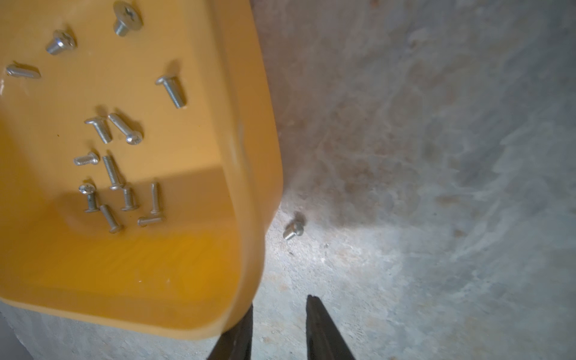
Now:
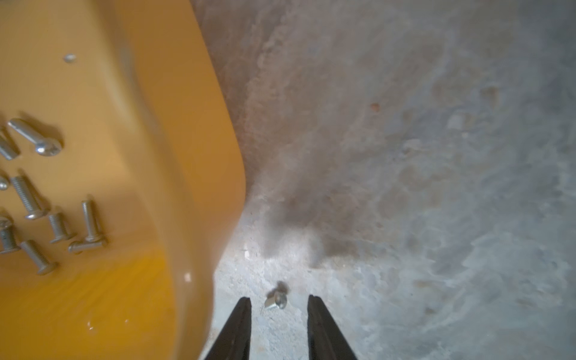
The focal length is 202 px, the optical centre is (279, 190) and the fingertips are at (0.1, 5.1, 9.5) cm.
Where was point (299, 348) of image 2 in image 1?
[320, 286]
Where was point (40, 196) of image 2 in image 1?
[119, 173]
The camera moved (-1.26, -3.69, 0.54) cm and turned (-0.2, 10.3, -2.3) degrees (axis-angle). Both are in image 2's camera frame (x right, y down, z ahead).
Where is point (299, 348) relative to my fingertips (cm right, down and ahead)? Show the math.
Match in image 1: (320, 286)
Lens distortion: small
Corrected for the turn = (320, 286) rotated by (0.2, -10.3, 2.3) degrees = (279, 284)
Disparity in y = 284 − 348 = -64 px
Pixels from centre = 284 − 190 = 94 px
Depth = (focal length × move down − pixels from centre × move ahead) ÷ disparity = (202 × (-3.69) − 94 × 0.54) ÷ (-64) = (-745.38 − 50.76) ÷ (-64) = -796.14 ÷ (-64) = 12.4 cm
Right of the camera ≈ 1.2 cm
Down from the camera ≈ 9.1 cm
Offset = (right, down, depth) − fingertips = (1.2, 9.1, 12.4) − (0.1, 5.1, 9.5) = (1.1, 4.0, 2.9) cm
Between the fingers? no
